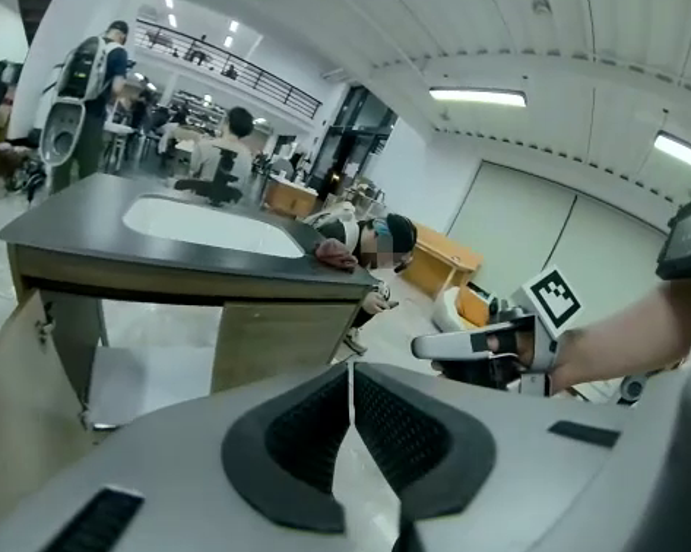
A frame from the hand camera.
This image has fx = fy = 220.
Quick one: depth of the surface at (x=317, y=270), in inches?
20.6 in.

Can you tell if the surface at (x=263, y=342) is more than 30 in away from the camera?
No.

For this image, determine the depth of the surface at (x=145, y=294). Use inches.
11.7 in.

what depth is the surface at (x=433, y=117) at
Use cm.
334.6 cm.

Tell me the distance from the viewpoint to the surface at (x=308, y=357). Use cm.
66.5 cm.

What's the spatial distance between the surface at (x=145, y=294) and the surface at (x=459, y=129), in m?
4.819 m.

